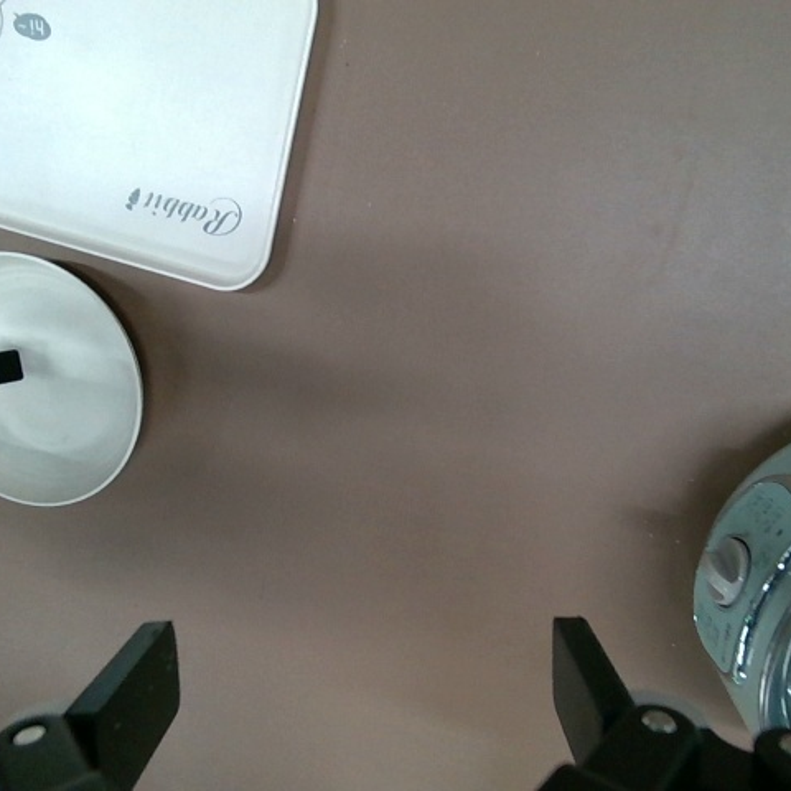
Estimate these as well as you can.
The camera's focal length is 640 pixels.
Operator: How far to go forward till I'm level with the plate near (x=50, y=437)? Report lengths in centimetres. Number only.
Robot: 35.4
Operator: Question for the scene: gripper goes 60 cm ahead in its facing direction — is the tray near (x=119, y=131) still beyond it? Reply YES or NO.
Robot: NO
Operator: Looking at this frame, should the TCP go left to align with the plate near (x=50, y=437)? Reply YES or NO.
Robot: YES
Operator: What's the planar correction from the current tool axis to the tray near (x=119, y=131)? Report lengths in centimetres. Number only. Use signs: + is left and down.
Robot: [18.9, -21.4]
